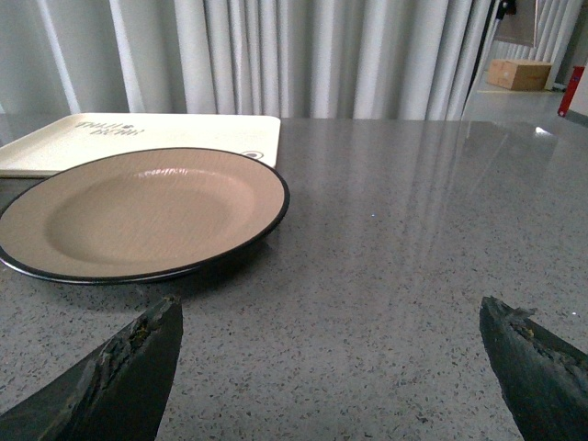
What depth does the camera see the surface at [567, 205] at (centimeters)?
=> Estimated at 42 centimeters.
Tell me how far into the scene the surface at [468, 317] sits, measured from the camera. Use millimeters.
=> Around 258 millimeters.
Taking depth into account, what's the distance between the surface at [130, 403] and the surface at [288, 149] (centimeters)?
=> roughly 51 centimeters
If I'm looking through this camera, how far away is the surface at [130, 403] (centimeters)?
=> 8 centimeters, roughly.
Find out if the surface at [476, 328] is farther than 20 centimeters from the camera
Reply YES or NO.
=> YES
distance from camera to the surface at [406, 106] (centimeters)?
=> That's 74 centimeters.
